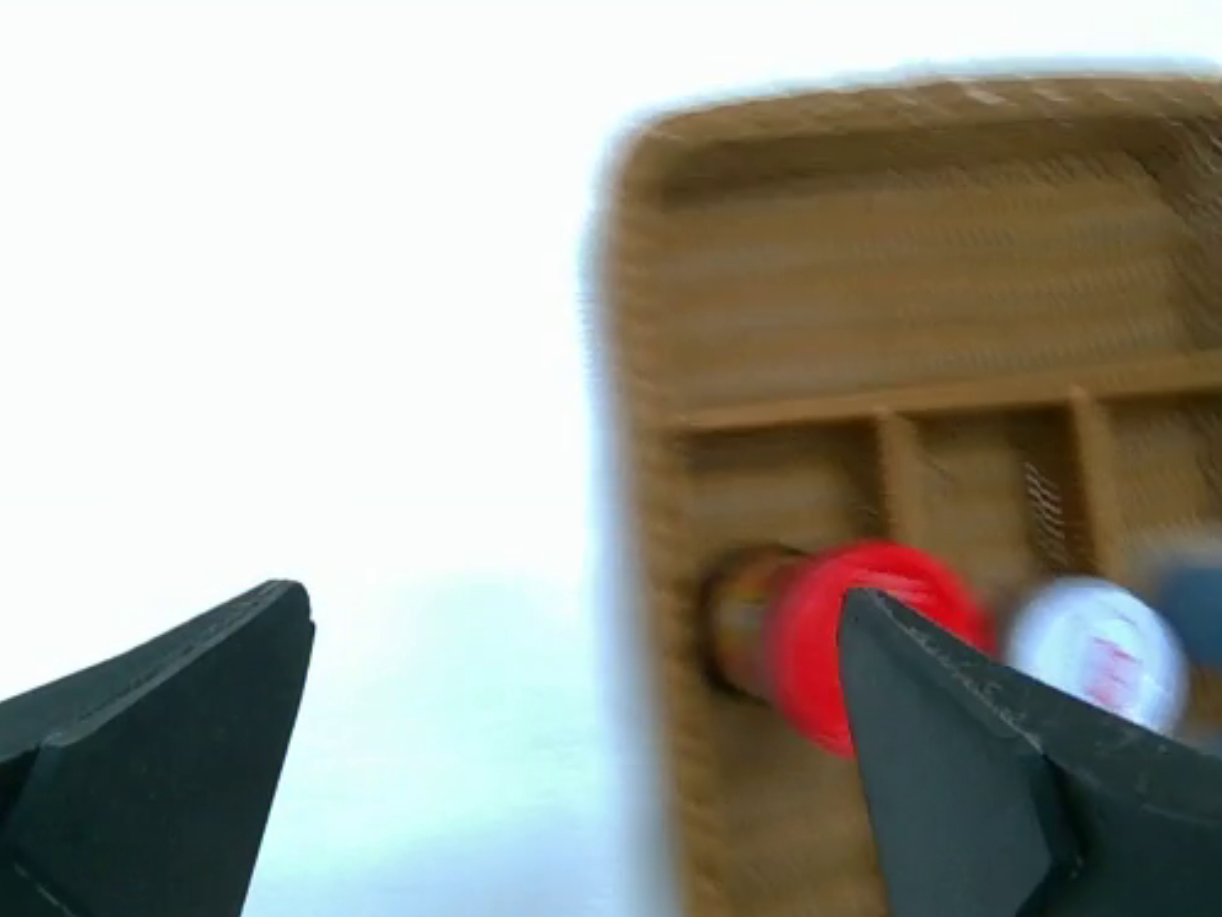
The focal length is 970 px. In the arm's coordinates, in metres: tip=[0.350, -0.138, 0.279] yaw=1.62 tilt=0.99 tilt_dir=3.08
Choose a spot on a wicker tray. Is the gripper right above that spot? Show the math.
Wicker tray: pixel (984, 323)
Going straight down, the gripper lands at: (497, 595)
Gap right in the picture: about 0.218 m
Gap up in the picture: about 0.123 m
Picture right, in the arm's axes = (cos(yaw), sin(yaw)) = (cos(1.62), sin(1.62)) = (-0.049, 0.999)
Picture up, in the arm's axes = (-sin(yaw), cos(yaw)) = (-0.999, -0.049)
Move = gap right * picture right + gap up * picture up = 0.218 * (-0.049, 0.999) + 0.123 * (-0.999, -0.049) = (-0.134, 0.212) m
New position = tip + move = (0.350, -0.138) + (-0.134, 0.212) = (0.216, 0.074) m
Length of the move = sqrt((-0.134)^2 + 0.212^2) = 0.251 m
Lined up (within 0.02 m)? 0.251 >= 0.02, so no
